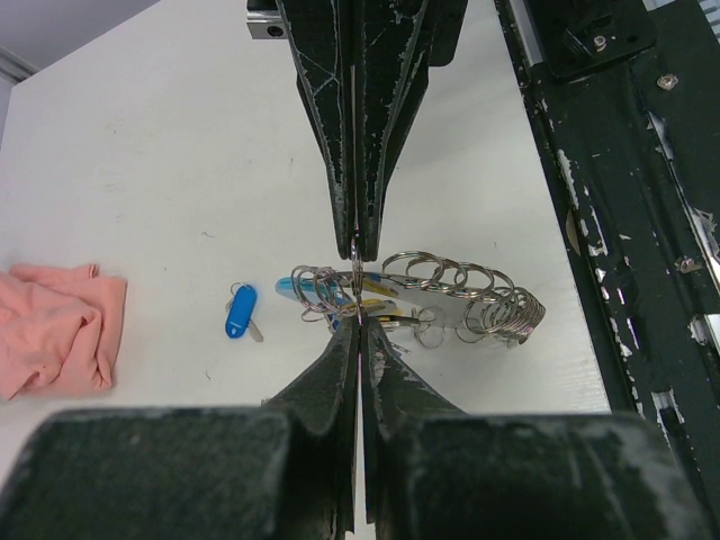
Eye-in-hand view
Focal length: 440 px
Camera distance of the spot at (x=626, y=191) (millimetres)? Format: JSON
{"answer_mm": 286}

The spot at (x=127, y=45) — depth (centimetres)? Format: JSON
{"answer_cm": 57.6}

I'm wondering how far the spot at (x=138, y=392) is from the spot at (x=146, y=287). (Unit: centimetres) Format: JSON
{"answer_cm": 10.3}

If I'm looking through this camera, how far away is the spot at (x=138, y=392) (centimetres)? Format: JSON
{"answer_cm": 41.0}

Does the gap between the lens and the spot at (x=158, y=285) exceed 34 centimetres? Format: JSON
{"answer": true}

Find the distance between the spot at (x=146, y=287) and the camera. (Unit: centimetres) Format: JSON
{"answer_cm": 44.2}

